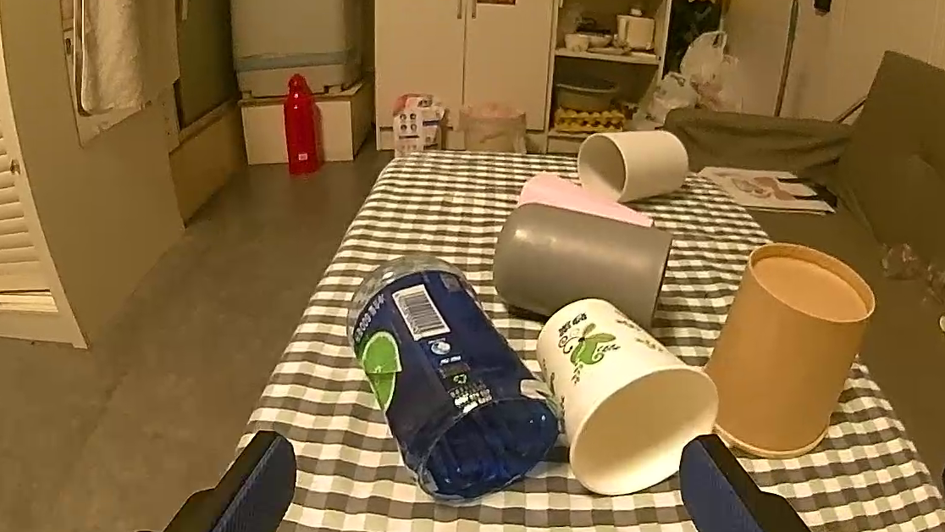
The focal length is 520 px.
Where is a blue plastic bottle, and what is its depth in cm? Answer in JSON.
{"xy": [451, 378], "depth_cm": 19.9}
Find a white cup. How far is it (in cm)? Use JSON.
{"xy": [633, 166], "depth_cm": 46.6}
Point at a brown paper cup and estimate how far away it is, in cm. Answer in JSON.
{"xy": [794, 348], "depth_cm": 21.3}
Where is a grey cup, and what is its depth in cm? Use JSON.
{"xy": [578, 272], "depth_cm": 29.8}
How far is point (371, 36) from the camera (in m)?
1.96
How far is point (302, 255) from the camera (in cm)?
139.3
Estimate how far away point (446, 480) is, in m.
0.22
